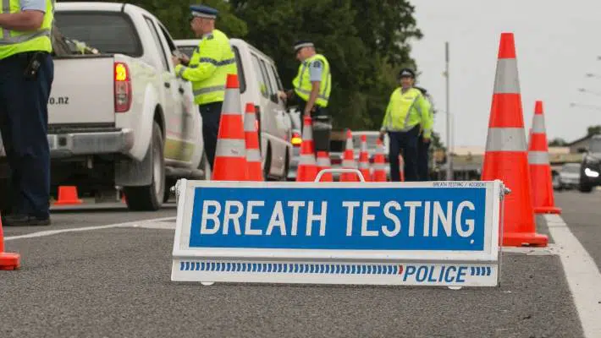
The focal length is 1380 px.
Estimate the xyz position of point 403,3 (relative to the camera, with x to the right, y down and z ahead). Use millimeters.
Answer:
(3478, -5597, 46562)

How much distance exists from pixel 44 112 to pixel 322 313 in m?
5.08

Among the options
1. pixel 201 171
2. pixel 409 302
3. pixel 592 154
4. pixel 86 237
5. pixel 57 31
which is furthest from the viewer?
pixel 592 154

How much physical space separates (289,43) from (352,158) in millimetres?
20889

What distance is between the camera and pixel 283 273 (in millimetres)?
5695

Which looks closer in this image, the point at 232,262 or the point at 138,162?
the point at 232,262

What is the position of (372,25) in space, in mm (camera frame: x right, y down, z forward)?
(2372, -4702, 45125)

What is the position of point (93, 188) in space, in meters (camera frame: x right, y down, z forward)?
(-2.01, 0.19, 13.37)

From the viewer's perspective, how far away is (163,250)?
748 centimetres

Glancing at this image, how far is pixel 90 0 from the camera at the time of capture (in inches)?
1145

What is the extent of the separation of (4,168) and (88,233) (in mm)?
2506

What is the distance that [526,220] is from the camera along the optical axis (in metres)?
7.94

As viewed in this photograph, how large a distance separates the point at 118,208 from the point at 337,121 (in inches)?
1419

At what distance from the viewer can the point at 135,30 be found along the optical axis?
43.0 feet

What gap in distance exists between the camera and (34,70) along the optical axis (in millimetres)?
9250

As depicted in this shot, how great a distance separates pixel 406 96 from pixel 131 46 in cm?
495

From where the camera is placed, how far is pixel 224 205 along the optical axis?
19.1ft

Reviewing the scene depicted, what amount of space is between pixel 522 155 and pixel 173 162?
254 inches

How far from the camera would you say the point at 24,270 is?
618 centimetres

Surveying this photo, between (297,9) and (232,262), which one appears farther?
(297,9)

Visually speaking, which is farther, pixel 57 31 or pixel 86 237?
pixel 57 31

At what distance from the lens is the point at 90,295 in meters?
5.25

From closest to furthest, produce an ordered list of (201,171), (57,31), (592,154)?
1. (57,31)
2. (201,171)
3. (592,154)
